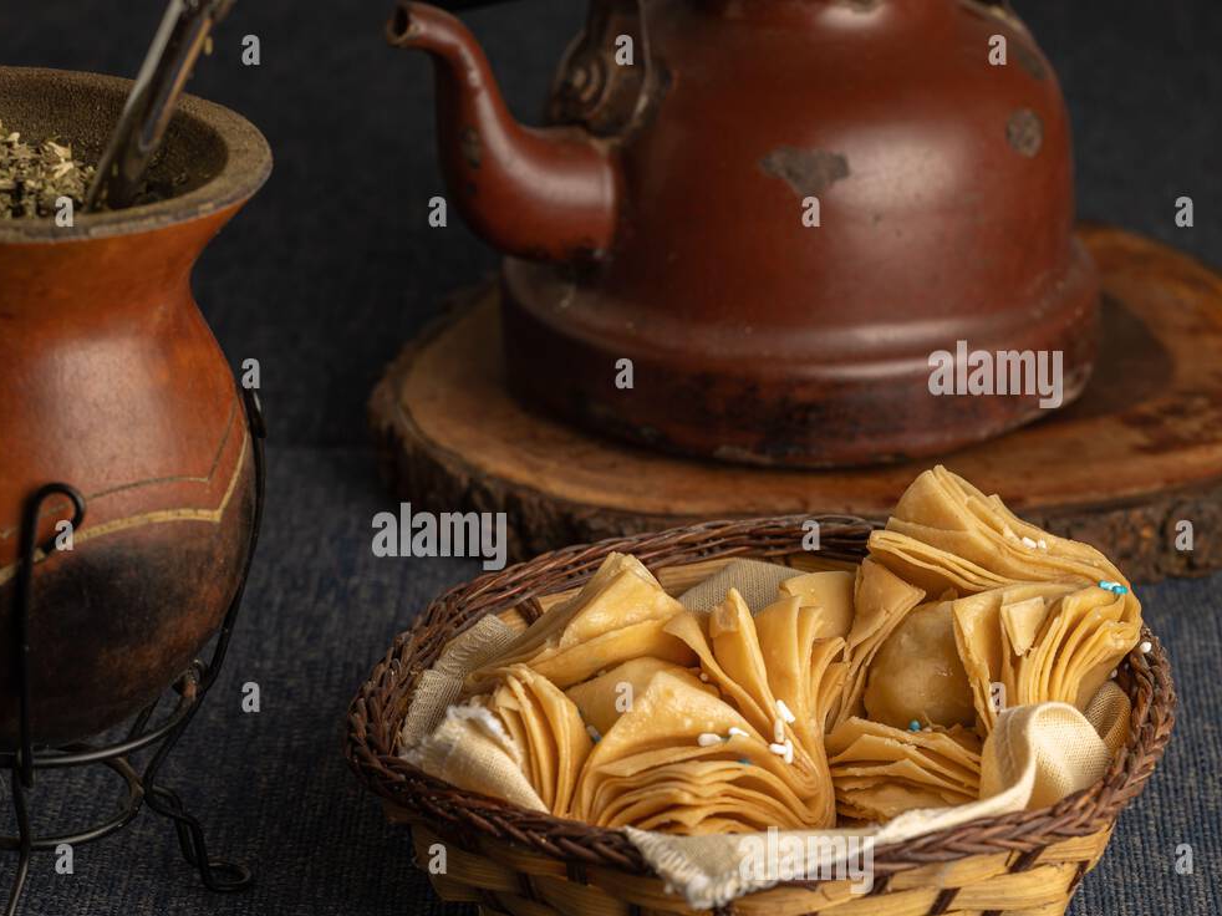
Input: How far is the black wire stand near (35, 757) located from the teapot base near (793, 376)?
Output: Going straight from the black wire stand near (35, 757) to the teapot base near (793, 376) covers 270 mm.
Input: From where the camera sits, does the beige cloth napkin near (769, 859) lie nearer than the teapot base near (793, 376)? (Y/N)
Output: Y
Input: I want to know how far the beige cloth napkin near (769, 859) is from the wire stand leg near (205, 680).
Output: The 3D distance between the beige cloth napkin near (769, 859) and the wire stand leg near (205, 680) comes to 155 mm.
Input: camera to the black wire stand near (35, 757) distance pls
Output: Seen from the camera, the black wire stand near (35, 757) lies at a depth of 683 mm.
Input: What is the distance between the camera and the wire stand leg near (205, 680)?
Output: The distance between the lens and the wire stand leg near (205, 680) is 719 mm.
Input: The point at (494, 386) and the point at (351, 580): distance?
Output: The real-world distance between the point at (494, 386) and the point at (351, 580) is approximately 90 mm.
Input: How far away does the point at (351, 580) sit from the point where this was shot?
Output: The point at (351, 580) appears at a camera distance of 888 mm.
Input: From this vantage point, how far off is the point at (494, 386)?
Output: In this image, the depth of the point at (494, 386) is roughly 942 mm.
